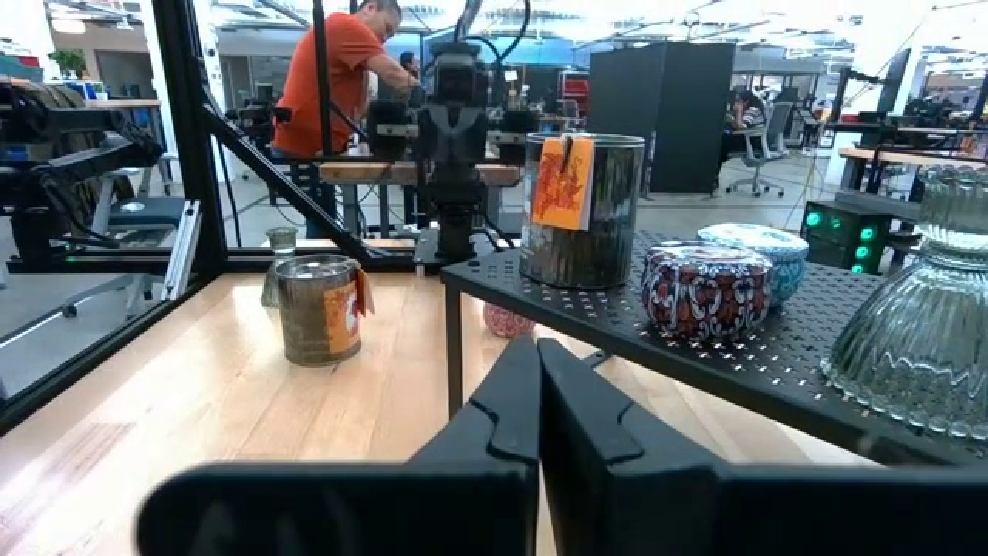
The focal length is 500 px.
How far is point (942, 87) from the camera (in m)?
3.686
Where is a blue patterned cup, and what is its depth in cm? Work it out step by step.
Position in the image: (766, 240)
Endpoints: (735, 224), (800, 283)
Size in pixels = √((800 − 735)² + (283 − 224)²) = 88 px
Physical size ≈ 5.4 cm
Distance = focal length × physical size ÷ size in pixels = 500 × 5.4 ÷ 88 = 30.7 cm
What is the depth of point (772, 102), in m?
4.391
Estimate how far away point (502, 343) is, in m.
0.545
